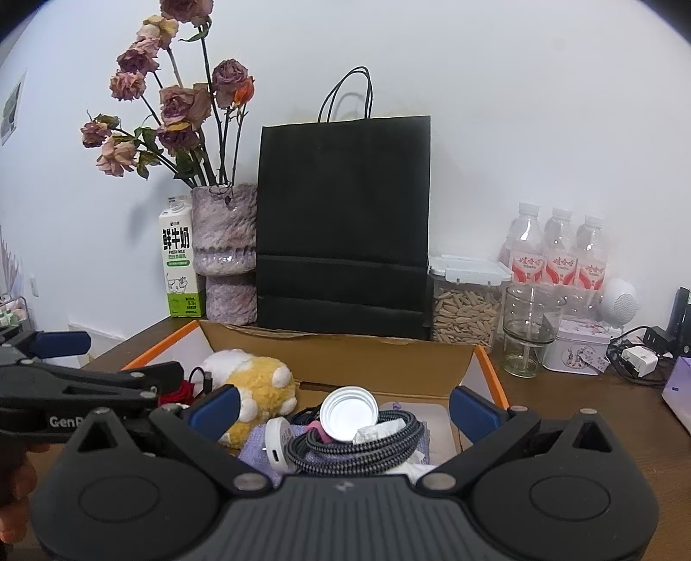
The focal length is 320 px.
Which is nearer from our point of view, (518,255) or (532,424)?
(532,424)

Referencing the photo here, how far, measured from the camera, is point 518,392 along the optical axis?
1.149 ft

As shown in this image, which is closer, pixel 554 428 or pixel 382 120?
pixel 554 428

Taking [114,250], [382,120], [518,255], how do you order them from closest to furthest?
[382,120], [518,255], [114,250]

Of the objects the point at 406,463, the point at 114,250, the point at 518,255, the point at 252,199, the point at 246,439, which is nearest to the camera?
the point at 406,463

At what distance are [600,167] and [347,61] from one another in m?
0.478

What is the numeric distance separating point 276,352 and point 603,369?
1.514 feet

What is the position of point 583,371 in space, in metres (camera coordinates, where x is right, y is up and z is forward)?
(0.348, -0.088, 0.371)

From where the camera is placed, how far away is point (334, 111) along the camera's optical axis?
1.568 ft

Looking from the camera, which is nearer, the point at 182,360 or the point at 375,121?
the point at 182,360

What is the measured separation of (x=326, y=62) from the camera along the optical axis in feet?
1.463

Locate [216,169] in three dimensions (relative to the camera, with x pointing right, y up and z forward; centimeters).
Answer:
(-21.9, 24.0, 47.5)

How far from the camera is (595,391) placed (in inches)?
12.97

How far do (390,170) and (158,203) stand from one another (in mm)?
559

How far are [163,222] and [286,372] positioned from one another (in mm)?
425

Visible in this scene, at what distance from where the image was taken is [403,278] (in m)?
0.427

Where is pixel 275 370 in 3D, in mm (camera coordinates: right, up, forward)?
(-66, -55, 293)

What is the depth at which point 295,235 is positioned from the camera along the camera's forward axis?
0.454m

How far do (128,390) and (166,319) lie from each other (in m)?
0.525

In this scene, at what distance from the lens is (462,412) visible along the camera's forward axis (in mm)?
121

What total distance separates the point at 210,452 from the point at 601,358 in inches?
19.62

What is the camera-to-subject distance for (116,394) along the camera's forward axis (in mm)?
101

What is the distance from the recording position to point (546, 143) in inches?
15.79
